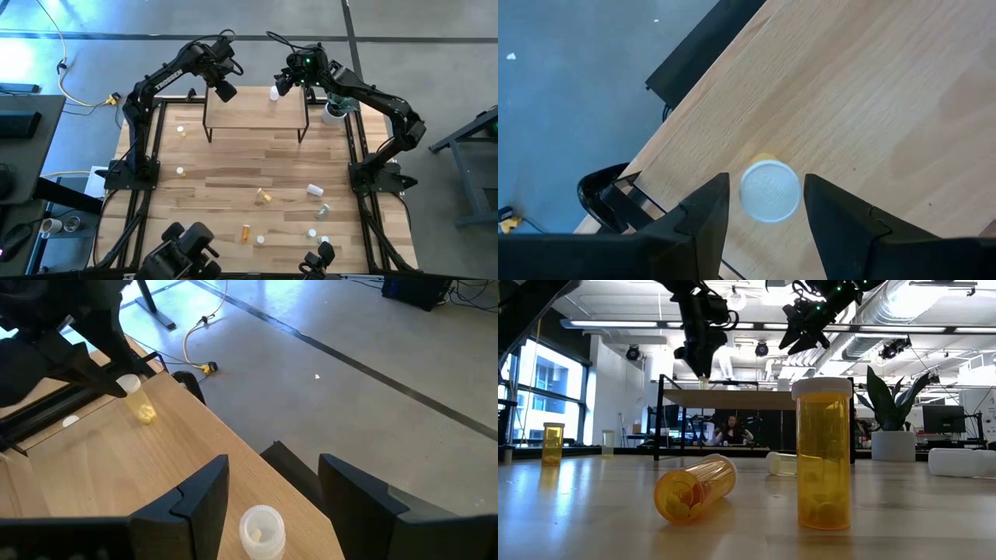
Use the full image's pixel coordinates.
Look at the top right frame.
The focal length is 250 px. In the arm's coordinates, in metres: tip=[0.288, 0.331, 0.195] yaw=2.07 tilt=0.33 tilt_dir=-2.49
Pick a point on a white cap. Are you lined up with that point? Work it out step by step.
White cap: pixel (769, 191)
Spot straight below the gripper: (772, 186)
Error right in the image ≈ -0.001 m
Error up in the image ≈ 0.000 m
Image right, in the arm's axes = (cos(yaw), sin(yaw)) = (cos(2.07), sin(2.07)) = (-0.479, 0.878)
Image up, in the arm's axes = (-sin(yaw), cos(yaw)) = (-0.878, -0.479)
Move = error right × image right + error up × image up = -0.001 × (-0.479, 0.878) + 0.000 × (-0.878, -0.479) = (0.000, -0.001) m
Goal = tip + move = (0.288, 0.331) + (0.000, -0.001) = (0.288, 0.330) m
Distance to move = √(0.000² + (-0.001)²) = 0.001 m
Lined up (within 0.02 m)? 0.001 < 0.02, so yes
